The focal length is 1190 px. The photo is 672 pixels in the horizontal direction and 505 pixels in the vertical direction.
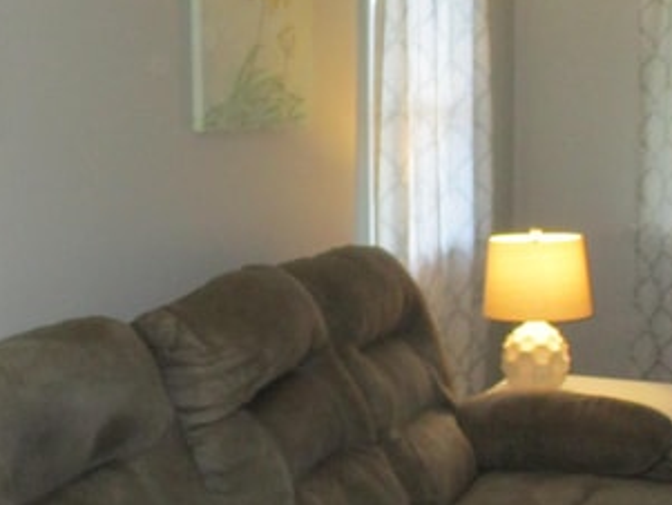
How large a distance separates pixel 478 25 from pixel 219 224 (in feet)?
6.07

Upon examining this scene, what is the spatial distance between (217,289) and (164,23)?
0.68 meters

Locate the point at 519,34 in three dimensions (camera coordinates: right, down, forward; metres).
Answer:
(0.80, -0.95, 5.26)

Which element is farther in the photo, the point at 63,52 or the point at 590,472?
the point at 590,472

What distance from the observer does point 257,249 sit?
317cm

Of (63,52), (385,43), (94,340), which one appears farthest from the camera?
(385,43)

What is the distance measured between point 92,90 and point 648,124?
10.1 feet

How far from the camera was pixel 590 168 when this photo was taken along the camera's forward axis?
5.19 m

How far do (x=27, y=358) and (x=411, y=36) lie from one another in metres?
2.30

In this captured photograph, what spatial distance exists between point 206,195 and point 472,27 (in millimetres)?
1827

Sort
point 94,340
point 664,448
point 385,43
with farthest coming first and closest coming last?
point 385,43
point 664,448
point 94,340

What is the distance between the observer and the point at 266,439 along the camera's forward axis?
237cm

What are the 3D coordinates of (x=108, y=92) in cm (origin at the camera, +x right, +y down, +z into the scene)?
(-50, -35, 258)

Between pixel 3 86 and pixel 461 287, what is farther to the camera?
pixel 461 287

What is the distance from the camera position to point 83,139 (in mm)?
2509

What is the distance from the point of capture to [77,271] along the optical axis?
2499 millimetres

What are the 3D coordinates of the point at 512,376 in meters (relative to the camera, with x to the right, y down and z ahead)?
(0.53, 0.37, 3.59)

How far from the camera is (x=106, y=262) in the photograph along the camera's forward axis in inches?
102

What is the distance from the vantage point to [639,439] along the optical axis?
10.1ft

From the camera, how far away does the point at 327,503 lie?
2.46 meters

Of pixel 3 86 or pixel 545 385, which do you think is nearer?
pixel 3 86

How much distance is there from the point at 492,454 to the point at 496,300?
1.85 feet

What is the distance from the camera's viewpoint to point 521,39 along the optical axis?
5.26 meters
